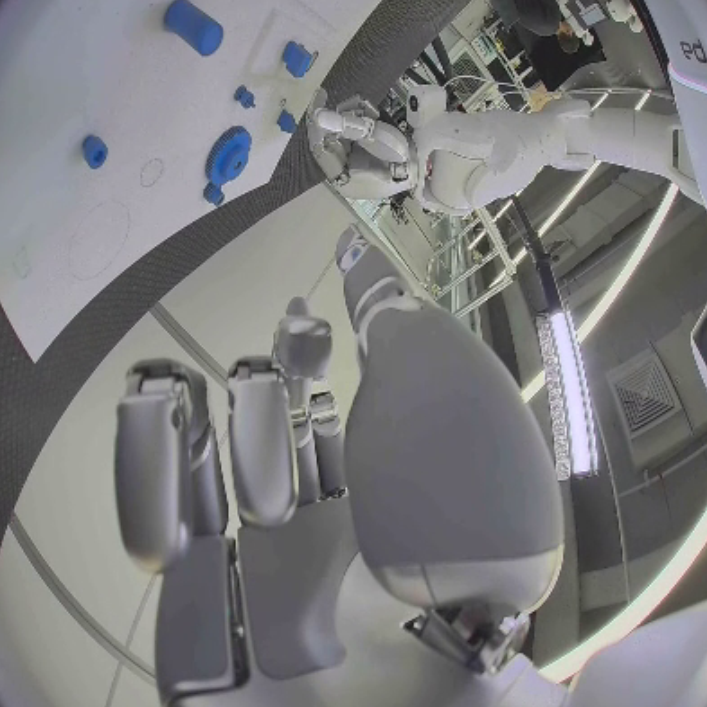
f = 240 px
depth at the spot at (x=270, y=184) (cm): 42
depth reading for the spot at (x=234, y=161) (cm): 22
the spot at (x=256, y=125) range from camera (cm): 24
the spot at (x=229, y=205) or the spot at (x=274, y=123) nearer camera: spot at (x=274, y=123)
